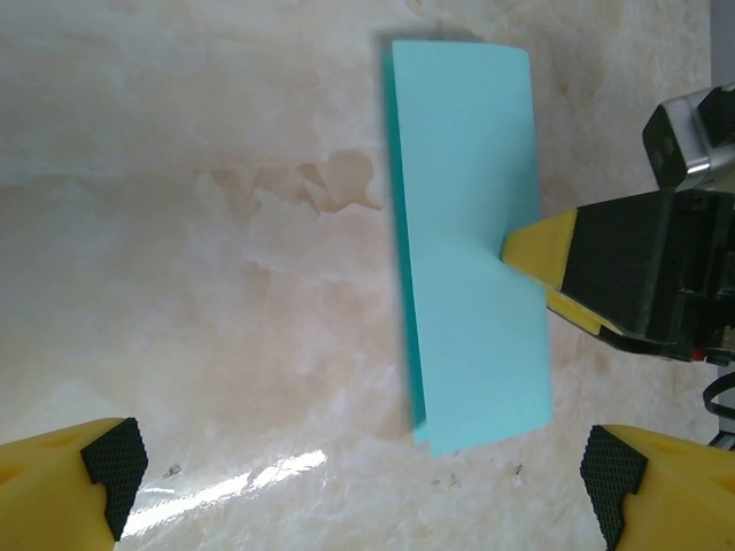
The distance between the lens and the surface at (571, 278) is 18.7 centimeters.
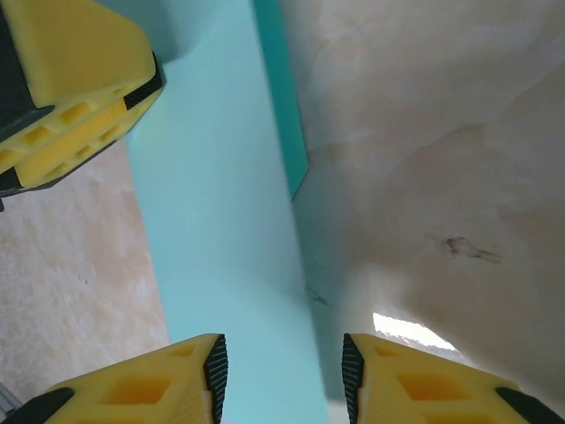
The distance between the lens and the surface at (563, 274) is 8.0 centimeters.
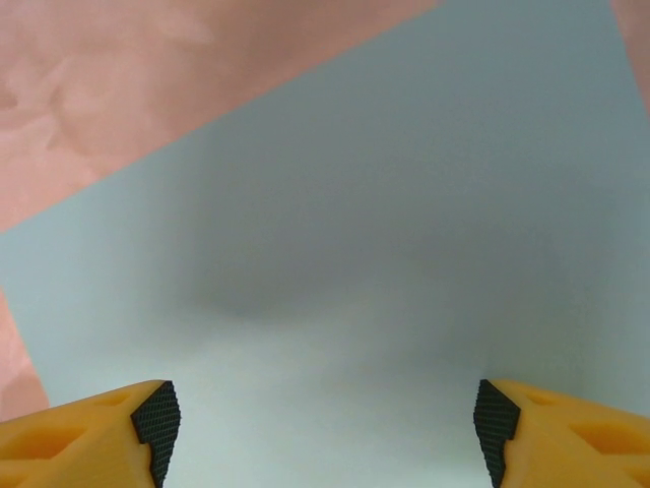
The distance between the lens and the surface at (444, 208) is 9.5 centimeters.
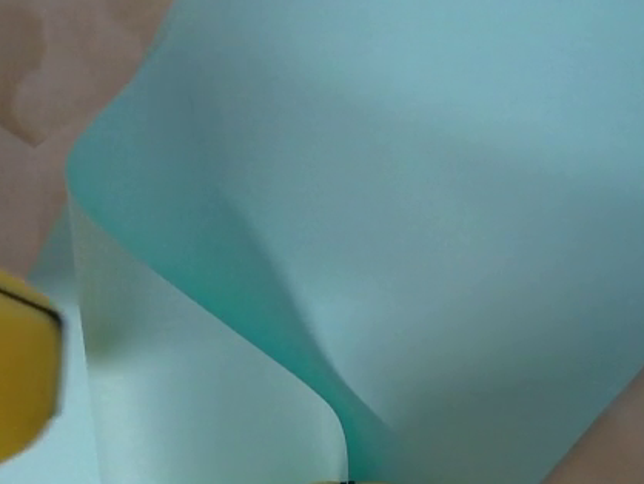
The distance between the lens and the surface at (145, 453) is 10.9 centimeters.
